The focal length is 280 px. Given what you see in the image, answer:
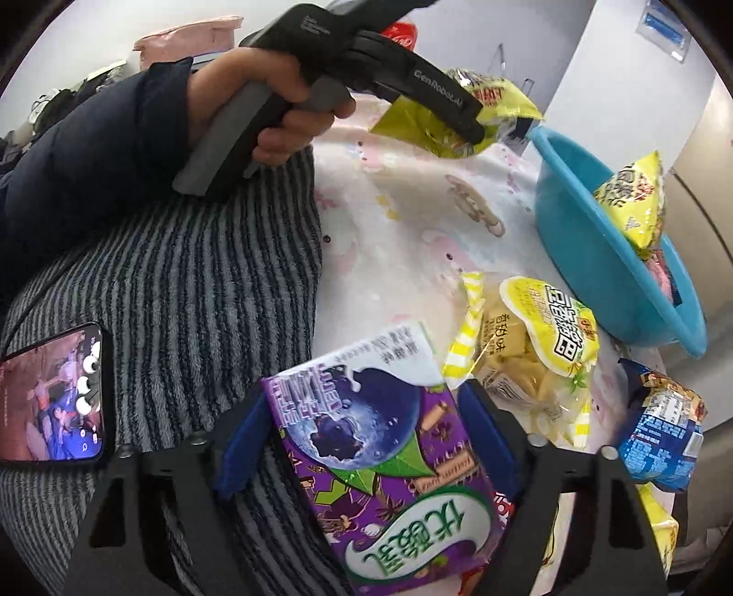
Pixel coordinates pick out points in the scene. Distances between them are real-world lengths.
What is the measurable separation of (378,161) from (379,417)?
0.267 m

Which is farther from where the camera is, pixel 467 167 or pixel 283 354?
pixel 467 167

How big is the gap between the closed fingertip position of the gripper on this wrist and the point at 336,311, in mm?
59

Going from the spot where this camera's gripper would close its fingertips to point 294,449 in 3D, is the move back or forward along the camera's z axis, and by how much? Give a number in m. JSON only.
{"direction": "back", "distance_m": 0.039}

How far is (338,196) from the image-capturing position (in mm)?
231

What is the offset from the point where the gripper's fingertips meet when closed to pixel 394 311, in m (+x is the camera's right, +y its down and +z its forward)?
(0.017, -0.033, 0.052)

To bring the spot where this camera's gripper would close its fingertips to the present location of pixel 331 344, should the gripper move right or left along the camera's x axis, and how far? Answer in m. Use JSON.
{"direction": "left", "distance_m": 0.021}

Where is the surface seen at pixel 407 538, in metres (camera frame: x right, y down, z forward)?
(0.015, 0.082, 0.073)

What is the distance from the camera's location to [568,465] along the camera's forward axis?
0.191ft

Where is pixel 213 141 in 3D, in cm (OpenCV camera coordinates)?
(-8.8, -9.5, 12.5)

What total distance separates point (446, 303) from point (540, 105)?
3.649 metres

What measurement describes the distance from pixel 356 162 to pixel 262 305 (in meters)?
0.204

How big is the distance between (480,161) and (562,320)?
0.845ft

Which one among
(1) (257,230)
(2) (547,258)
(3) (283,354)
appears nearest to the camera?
(3) (283,354)

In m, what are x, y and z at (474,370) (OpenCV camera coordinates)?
(0.058, 0.034, 0.140)

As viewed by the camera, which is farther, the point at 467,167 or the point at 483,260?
the point at 467,167

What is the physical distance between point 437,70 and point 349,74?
1.81 inches

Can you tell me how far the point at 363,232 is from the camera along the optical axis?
21.3 centimetres

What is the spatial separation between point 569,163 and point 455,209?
229 millimetres

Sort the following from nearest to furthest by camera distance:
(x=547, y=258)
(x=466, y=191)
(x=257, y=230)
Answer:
(x=257, y=230), (x=547, y=258), (x=466, y=191)

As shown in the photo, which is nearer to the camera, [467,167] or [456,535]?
[456,535]

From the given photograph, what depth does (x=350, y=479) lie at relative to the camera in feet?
0.279

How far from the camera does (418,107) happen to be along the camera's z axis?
0.604 ft

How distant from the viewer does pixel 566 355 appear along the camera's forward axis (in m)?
0.113

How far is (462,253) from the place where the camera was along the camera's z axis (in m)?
0.225

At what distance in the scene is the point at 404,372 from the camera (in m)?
0.102

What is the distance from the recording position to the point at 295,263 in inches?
6.09
